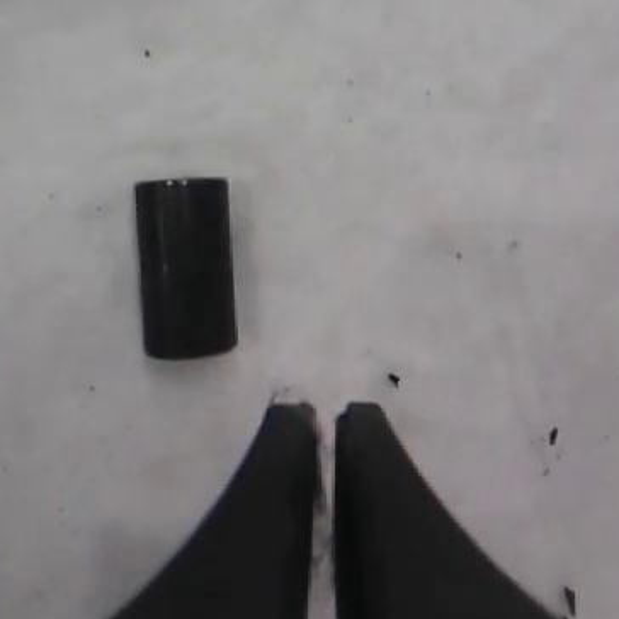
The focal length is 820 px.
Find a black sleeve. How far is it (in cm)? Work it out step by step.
Pixel: (184, 267)
Opposite edges: (180, 178), (191, 358)
Size in pixels = √((191 - 180)² + (358 - 178)²) = 180 px
Physical size ≈ 3.5 cm
Depth = focal length · physical size / size in pixels = 820 · 3.5 / 180 = 15.9 cm
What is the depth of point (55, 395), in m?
0.167
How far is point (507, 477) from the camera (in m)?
0.182
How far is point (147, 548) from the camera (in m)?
0.171
